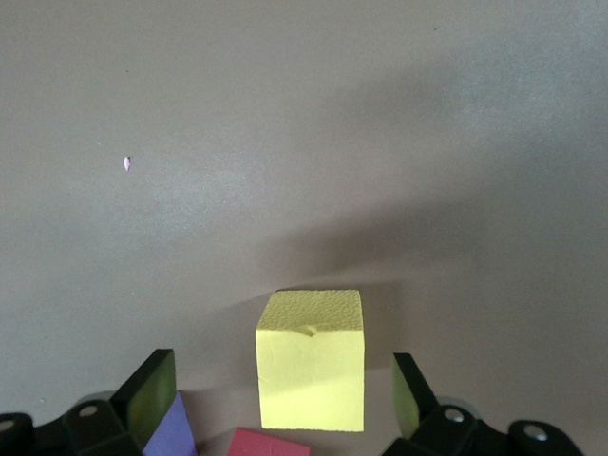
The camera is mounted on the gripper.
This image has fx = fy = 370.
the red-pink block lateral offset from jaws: 3.4 cm to the left
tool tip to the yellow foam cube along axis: 3.6 cm
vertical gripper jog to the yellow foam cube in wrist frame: 0.5 cm up
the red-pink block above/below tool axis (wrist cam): 10.5 cm down
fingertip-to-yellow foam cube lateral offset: 1.1 cm to the right
